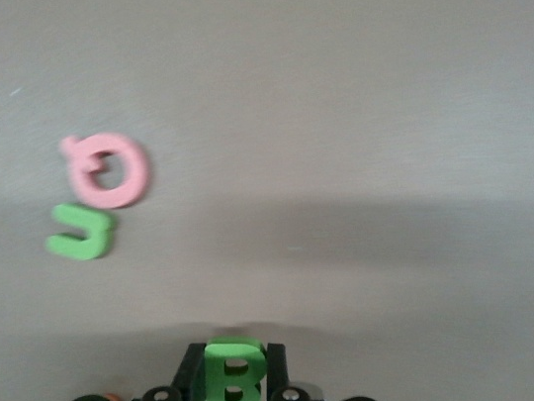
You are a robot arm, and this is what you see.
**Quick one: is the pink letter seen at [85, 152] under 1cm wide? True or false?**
false

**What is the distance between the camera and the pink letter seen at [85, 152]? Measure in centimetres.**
16.7cm

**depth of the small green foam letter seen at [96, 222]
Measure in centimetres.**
17.1cm

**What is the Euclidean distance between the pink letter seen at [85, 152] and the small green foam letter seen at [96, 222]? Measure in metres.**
0.031m

